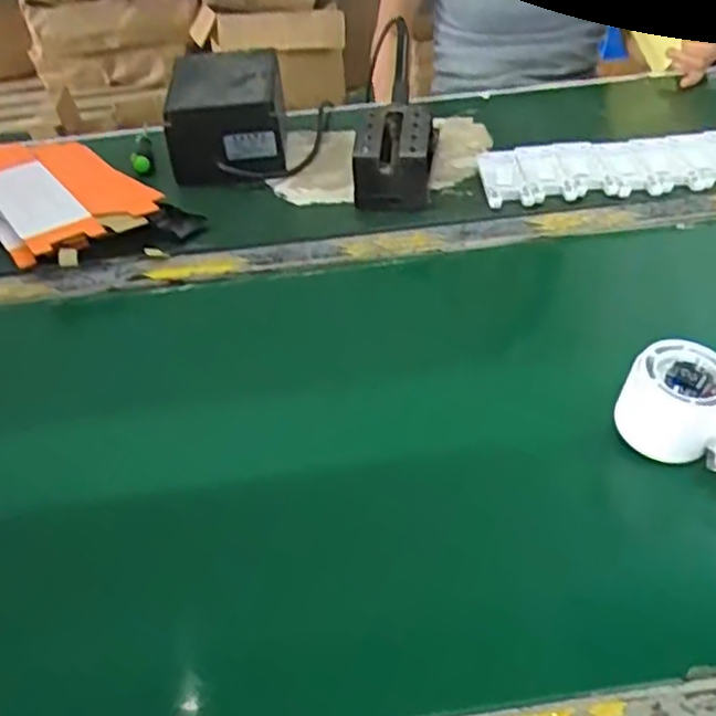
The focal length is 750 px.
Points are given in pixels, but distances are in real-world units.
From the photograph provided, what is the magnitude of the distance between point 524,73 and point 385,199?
0.58m

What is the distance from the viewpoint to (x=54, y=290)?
0.64 m

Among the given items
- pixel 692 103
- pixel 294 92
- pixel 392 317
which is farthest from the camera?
pixel 294 92

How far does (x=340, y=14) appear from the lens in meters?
2.60

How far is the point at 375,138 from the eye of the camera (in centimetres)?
68.9

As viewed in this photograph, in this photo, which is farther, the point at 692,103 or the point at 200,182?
the point at 692,103

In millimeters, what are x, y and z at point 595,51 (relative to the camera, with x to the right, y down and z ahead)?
(362, -468, 1150)

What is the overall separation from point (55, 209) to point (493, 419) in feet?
2.59

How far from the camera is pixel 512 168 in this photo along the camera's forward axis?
0.73 m

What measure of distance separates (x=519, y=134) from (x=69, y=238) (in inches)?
22.93

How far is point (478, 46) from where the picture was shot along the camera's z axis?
1138mm

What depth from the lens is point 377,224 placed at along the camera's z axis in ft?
2.27

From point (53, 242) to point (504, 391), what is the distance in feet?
2.70

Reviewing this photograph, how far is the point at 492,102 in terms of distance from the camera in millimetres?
917

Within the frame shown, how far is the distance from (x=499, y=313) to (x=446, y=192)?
54.0 cm

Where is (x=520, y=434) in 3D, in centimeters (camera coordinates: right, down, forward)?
(28.5, 13.4, 131.6)

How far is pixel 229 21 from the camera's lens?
2.48 m

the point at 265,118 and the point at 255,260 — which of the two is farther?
the point at 265,118

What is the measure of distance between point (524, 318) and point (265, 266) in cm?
73.2

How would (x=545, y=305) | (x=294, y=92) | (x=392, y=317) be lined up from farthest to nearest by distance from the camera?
(x=294, y=92), (x=545, y=305), (x=392, y=317)

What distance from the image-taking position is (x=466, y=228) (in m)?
0.68

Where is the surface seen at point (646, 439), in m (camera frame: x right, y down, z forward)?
(0.173, 0.049, 0.452)

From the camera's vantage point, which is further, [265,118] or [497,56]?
[497,56]
